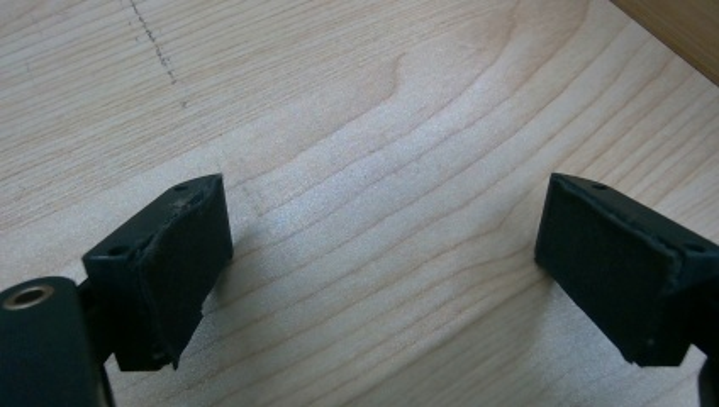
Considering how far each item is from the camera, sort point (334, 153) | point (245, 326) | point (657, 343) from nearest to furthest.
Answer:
point (657, 343)
point (245, 326)
point (334, 153)

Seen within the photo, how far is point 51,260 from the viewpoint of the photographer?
0.10 m

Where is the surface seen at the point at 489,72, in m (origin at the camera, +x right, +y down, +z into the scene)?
(0.045, -0.045, 0.124)

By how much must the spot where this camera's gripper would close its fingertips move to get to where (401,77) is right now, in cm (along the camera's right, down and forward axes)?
(0.4, -4.9, 1.1)

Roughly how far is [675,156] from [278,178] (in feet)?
0.40

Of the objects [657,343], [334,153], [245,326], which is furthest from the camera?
[334,153]

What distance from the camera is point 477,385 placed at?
0.281ft

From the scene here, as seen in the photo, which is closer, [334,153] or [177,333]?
[177,333]

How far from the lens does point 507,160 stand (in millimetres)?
111

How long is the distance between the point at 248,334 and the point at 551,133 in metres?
0.11

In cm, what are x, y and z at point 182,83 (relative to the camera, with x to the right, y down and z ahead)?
(-5.8, -3.9, 12.1)

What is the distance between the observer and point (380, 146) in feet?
0.37

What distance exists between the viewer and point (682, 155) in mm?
112

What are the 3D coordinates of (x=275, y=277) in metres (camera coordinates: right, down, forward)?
(-0.021, 0.019, 0.096)

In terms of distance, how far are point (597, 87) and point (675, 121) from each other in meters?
0.03

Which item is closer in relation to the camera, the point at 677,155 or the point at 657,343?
the point at 657,343

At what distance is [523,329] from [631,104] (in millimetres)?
85

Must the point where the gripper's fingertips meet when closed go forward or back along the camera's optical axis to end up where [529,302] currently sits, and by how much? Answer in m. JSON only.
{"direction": "back", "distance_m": 0.019}

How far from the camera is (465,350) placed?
0.09 m

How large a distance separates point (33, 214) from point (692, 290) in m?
0.15

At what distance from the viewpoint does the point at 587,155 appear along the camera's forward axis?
0.11 meters

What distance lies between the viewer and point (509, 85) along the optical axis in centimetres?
12.2

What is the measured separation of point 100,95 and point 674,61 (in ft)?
0.64

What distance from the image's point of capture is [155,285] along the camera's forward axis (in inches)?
2.44

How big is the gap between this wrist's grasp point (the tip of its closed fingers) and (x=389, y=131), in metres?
0.03

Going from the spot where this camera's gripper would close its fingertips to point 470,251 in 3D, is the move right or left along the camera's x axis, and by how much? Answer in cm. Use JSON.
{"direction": "right", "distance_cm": 2.0}
